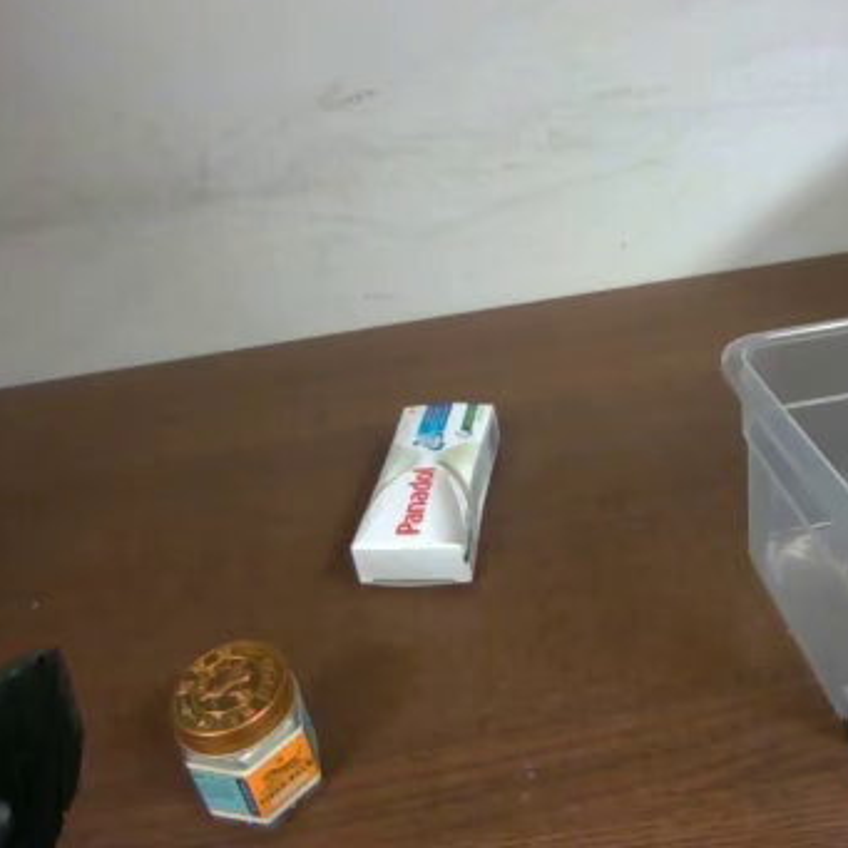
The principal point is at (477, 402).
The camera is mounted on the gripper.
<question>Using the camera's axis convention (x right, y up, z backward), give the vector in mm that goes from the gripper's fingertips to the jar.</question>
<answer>-71, -66, -152</answer>
